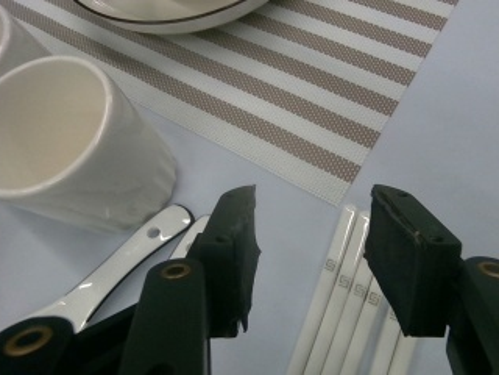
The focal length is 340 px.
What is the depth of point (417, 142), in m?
0.181
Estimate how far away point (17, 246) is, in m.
0.186
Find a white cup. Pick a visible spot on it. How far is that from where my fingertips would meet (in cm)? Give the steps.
Where the fingertips would meet: pixel (308, 213), depth ≈ 11.2 cm
White cup: pixel (52, 149), depth ≈ 16.1 cm
Ahead = object depth − fingertip depth = 16.1 − 11.2 = 4.9 cm
Right of the fingertips ≈ -11.8 cm
Down from the fingertips ≈ -2.7 cm
Distance = √(ahead² + right² + down²) = √(4.9² + (-11.8)² + (-2.7)²) = 13.1 cm
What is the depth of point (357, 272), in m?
0.154
